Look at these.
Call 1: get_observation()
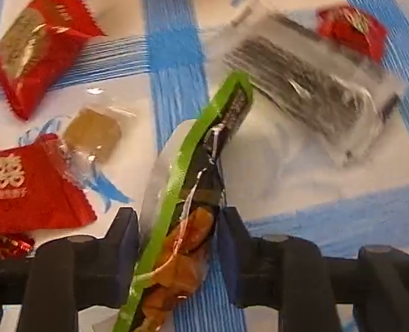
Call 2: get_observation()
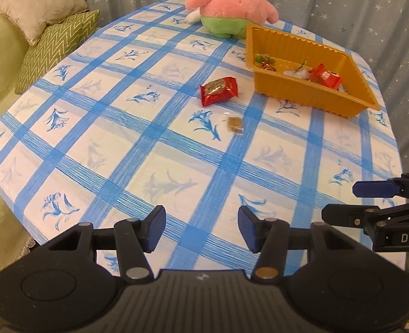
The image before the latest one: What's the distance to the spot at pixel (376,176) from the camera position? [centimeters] 19.6
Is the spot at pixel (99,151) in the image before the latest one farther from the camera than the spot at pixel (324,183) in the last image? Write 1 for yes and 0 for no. 0
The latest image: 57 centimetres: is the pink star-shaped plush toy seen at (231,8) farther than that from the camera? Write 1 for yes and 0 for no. 0
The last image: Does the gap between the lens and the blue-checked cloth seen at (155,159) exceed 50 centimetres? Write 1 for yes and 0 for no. 0
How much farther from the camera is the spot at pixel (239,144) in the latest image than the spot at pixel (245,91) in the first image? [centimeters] 15.0
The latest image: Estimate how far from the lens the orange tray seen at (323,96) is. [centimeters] 33.7
